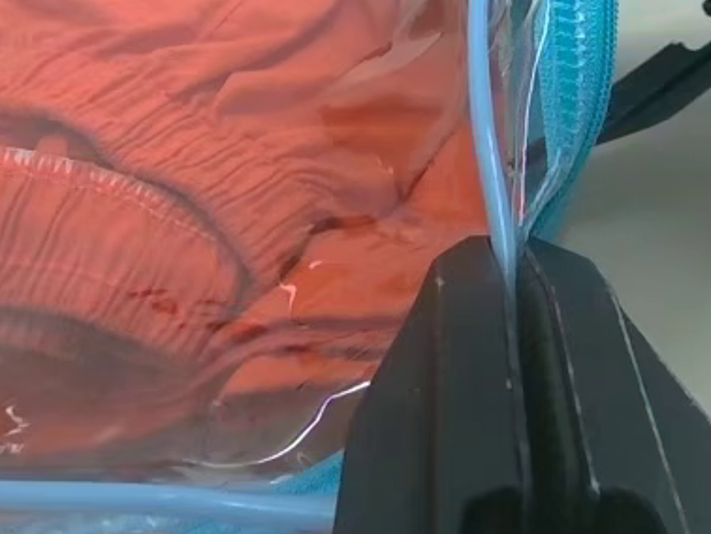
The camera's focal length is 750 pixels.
* **nearer of point x=576, y=158 and point x=87, y=213:** point x=576, y=158
* **less depth (point x=546, y=44 vs point x=36, y=397):** point x=546, y=44
* **depth diff point x=78, y=288 - point x=488, y=162 (cm):** 5.1
